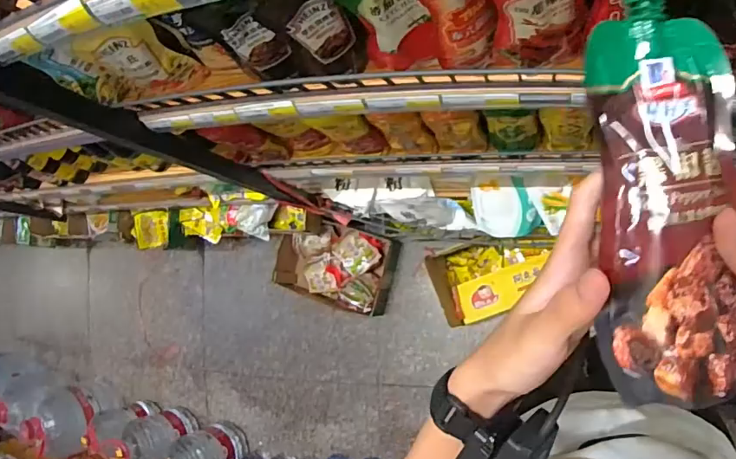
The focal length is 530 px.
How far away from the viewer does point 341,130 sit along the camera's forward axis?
0.800 m

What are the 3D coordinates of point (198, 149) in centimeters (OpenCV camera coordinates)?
(-28.9, -13.0, 85.2)

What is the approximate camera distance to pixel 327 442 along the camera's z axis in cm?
147.8

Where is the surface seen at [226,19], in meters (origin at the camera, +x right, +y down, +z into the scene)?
(-0.137, -0.186, 0.446)

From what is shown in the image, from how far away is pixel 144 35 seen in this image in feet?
1.647

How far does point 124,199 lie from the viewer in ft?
4.417

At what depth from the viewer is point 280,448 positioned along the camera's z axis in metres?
1.517

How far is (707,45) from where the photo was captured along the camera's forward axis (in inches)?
7.85

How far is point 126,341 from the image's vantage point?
1676 millimetres

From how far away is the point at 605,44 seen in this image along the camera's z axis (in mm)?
208

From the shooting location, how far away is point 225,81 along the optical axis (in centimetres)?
60.8

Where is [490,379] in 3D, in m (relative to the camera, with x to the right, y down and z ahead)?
(0.063, 0.080, 0.270)
